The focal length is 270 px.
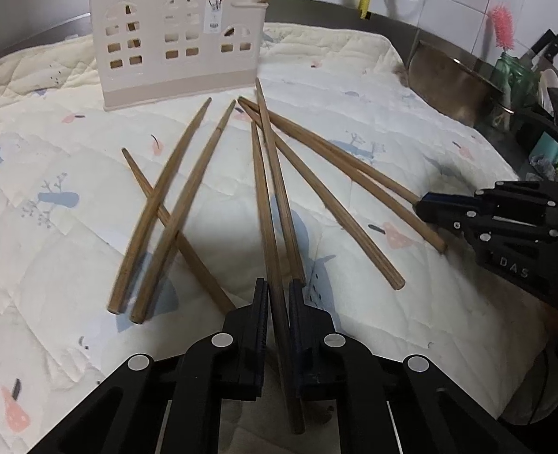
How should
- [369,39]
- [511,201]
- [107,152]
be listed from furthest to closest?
1. [369,39]
2. [107,152]
3. [511,201]

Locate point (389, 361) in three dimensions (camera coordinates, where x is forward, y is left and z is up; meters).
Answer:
(0.072, -0.034, -0.042)

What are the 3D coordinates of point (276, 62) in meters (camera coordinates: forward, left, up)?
(0.359, 0.004, 0.248)

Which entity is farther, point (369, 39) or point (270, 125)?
point (369, 39)

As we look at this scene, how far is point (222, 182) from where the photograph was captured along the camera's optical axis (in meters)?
0.19

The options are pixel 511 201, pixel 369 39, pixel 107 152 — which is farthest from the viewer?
pixel 369 39

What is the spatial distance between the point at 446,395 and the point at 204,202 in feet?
0.55

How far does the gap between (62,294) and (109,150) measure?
13.4cm

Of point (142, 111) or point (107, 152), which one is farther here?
point (142, 111)

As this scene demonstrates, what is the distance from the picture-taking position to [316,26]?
372 mm

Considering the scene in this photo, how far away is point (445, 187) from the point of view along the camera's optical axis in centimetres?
22.1

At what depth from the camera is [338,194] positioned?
0.20 meters

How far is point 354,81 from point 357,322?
37.0 cm

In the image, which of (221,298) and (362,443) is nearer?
(362,443)

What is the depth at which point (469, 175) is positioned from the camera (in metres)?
0.25

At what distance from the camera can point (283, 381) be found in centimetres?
10.8

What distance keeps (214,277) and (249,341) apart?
0.212 ft

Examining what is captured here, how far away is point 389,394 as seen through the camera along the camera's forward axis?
2.48 inches

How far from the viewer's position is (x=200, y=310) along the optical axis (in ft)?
0.42

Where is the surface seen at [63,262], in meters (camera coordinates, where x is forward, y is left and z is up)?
(0.128, 0.133, -0.023)

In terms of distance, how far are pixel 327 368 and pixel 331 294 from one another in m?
0.07

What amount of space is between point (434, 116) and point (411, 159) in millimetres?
171

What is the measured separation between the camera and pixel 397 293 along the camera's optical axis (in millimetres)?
148
